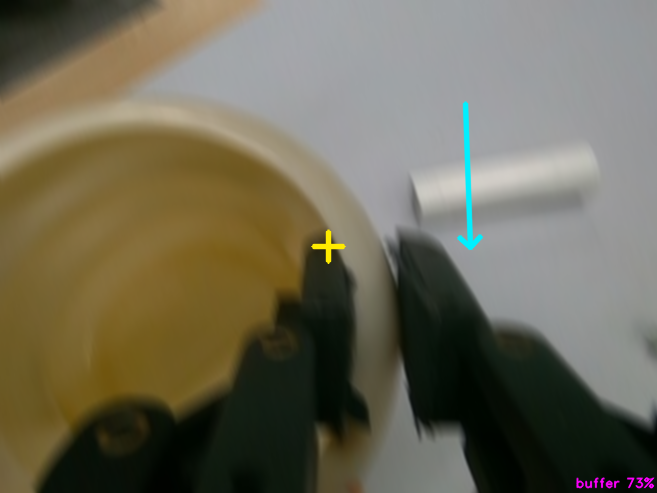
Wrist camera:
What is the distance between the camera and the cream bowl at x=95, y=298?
I'd estimate 13.9 centimetres.
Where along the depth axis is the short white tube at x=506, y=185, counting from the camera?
Its depth is about 21.8 centimetres.
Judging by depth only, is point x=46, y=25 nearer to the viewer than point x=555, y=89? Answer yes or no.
No.
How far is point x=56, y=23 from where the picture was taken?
132.2 centimetres, roughly.
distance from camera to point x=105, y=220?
It's 12.7 centimetres away.
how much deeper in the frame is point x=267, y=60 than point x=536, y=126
My estimate is 4.3 centimetres.
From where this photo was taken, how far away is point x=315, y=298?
Point x=315, y=298 sits about 7.8 centimetres away.
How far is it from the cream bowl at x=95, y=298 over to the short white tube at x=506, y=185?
18.5 centimetres
